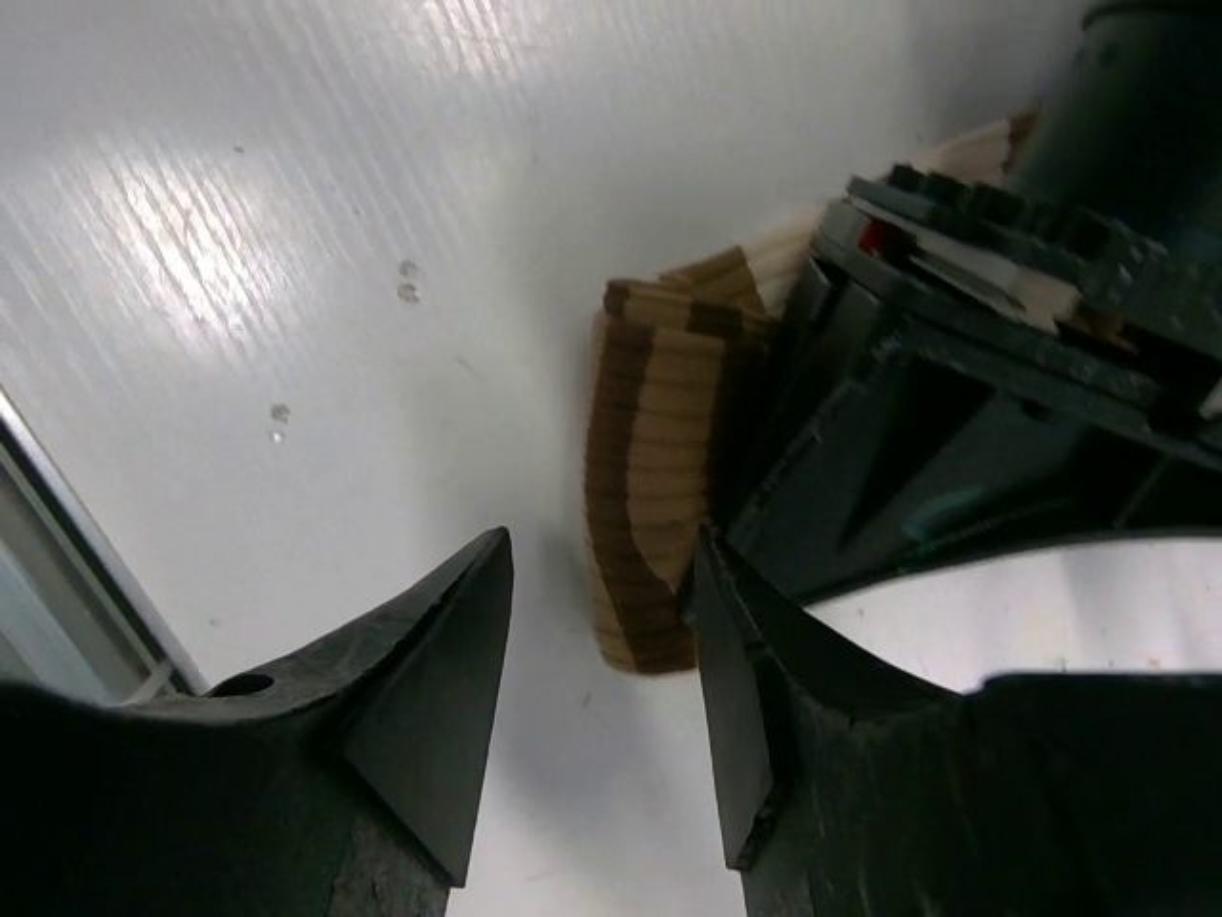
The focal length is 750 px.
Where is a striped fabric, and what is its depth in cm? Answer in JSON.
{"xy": [680, 339], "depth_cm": 15.1}
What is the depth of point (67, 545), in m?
0.161
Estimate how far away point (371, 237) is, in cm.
16.4
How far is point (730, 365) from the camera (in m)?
0.155
